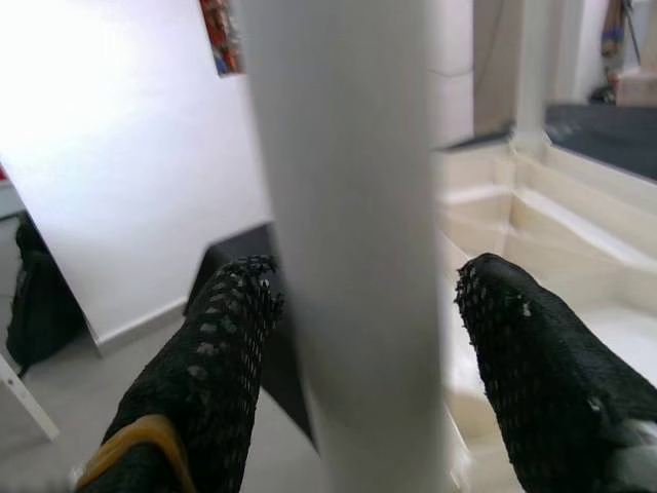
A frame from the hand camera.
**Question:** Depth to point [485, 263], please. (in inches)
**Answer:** 3.4 in

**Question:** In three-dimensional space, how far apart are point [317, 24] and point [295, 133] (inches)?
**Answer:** 0.7 in

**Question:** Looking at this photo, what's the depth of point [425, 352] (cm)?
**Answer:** 9.0 cm

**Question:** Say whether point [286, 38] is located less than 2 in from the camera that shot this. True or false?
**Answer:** False

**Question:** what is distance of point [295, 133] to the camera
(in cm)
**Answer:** 7.3 cm

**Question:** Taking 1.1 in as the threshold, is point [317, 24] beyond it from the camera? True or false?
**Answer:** True

